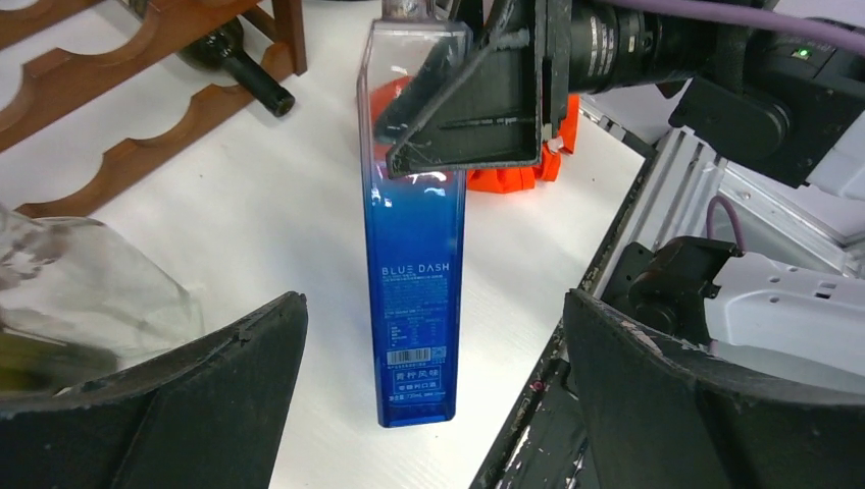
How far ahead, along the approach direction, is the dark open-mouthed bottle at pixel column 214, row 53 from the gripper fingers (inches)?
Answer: 14.2 inches
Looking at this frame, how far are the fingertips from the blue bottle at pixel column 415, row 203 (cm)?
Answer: 11.8 centimeters
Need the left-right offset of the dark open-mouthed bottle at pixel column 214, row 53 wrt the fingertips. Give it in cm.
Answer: 22.7 centimeters left
